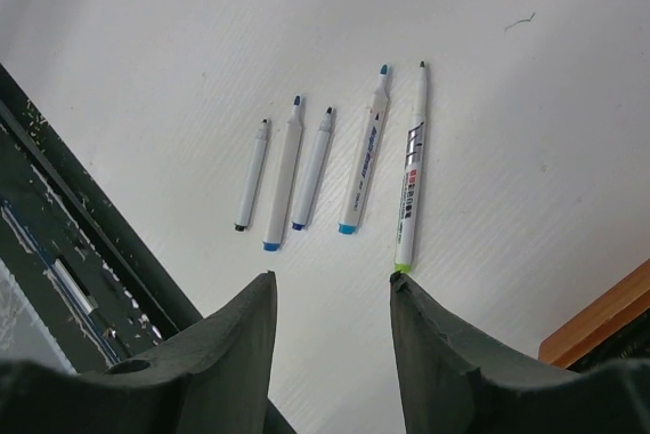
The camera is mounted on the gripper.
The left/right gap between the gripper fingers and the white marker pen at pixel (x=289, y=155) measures 3.2 cm to the left.
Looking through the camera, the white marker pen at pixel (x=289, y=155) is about 31.3 cm away.
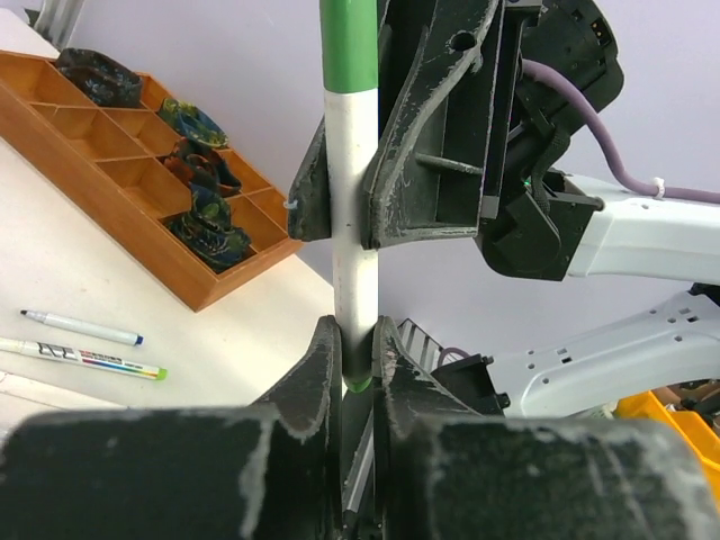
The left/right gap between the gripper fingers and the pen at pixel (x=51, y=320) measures 23.7 cm to the left.
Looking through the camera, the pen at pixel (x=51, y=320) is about 33.0 cm away.
